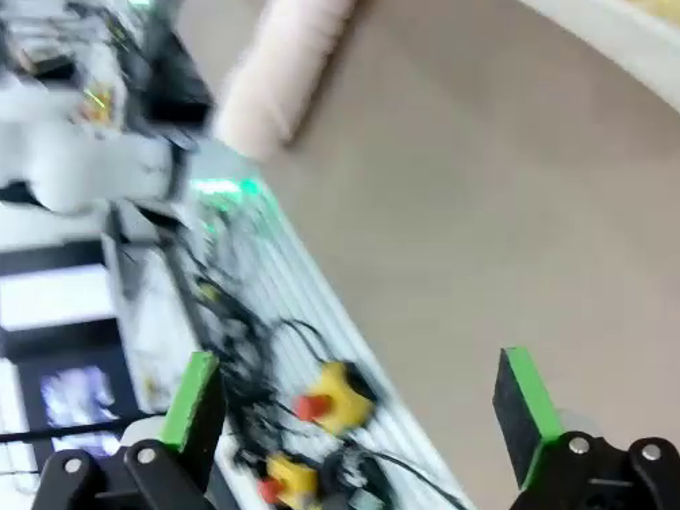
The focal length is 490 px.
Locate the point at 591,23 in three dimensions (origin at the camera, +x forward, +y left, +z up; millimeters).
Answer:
(192, -119, 110)

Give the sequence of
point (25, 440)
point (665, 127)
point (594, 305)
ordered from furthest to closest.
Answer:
point (25, 440) > point (594, 305) > point (665, 127)

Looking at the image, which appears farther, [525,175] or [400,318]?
[400,318]

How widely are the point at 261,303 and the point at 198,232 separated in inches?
8.20

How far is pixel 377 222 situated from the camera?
0.427 meters

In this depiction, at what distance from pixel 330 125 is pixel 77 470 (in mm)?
426

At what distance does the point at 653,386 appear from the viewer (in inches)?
9.47

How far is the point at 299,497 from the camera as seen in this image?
729 mm

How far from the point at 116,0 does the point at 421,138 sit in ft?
6.267

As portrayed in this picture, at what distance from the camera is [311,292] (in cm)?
76.5

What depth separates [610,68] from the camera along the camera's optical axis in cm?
25.6

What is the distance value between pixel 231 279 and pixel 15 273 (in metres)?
0.638

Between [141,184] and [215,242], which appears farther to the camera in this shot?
[215,242]

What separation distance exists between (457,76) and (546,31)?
3.22 inches

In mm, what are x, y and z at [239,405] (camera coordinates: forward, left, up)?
(929, 201, -299)

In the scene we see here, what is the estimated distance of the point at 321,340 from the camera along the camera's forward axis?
750 mm

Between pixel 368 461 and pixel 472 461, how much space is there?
333mm

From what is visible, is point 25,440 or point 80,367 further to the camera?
point 80,367

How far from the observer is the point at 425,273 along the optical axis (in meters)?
0.385

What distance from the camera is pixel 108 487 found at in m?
0.095

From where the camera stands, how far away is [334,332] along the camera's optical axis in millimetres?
722

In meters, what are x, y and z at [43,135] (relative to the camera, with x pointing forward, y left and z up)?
(0.701, 0.502, 0.195)

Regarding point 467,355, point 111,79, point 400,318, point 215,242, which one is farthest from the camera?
point 111,79
